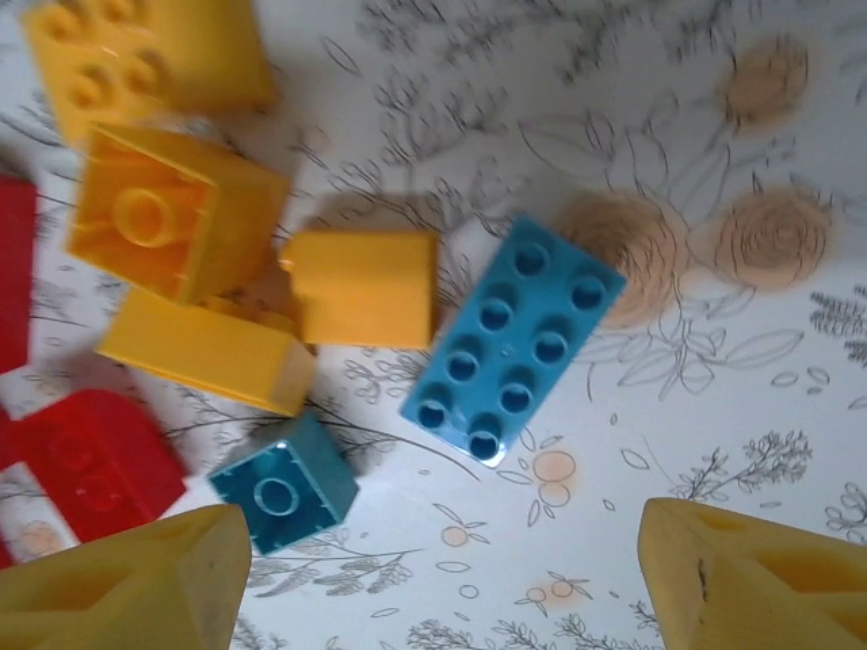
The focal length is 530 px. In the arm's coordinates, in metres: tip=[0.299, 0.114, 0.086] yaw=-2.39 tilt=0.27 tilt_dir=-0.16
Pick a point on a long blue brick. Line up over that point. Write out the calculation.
Long blue brick: at (515, 356)
Spot straight below the gripper: (472, 415)
Offset right in the picture ≈ 0.011 m
Offset up in the picture ≈ 0.017 m
Picture right, in the arm's axes = (cos(yaw), sin(yaw)) = (cos(-2.39), sin(-2.39)) = (-0.731, -0.683)
Picture up, in the arm's axes = (-sin(yaw), cos(yaw)) = (0.683, -0.731)
Move = offset right · picture right + offset up · picture up = 0.011 · (-0.731, -0.683) + 0.017 · (0.683, -0.731) = (0.004, -0.020) m
Goal = tip + move = (0.299, 0.114) + (0.004, -0.020) = (0.303, 0.094) m
Distance to move = √(0.004² + (-0.020)²) = 0.02040 m
Lined up already (within 0.02 m)? 0.02040 ≥ 0.02, so no
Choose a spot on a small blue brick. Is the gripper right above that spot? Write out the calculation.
Small blue brick: at (282, 499)
Spot straight below the gripper: (472, 415)
Offset right in the picture ≈ -0.058 m
Offset up in the picture ≈ -0.031 m
Picture right, in the arm's axes = (cos(yaw), sin(yaw)) = (cos(-2.39), sin(-2.39)) = (-0.731, -0.683)
Picture up, in the arm's axes = (-sin(yaw), cos(yaw)) = (0.683, -0.731)
Move = offset right · picture right + offset up · picture up = -0.058 · (-0.731, -0.683) + (-0.031) · (0.683, -0.731) = (0.021, 0.062) m
Goal = tip + move = (0.299, 0.114) + (0.021, 0.062) = (0.320, 0.176) m
Distance to move = √(0.021² + 0.062²) = 0.065 m
Lined up (within 0.02 m)? 0.065 ≥ 0.02, so no
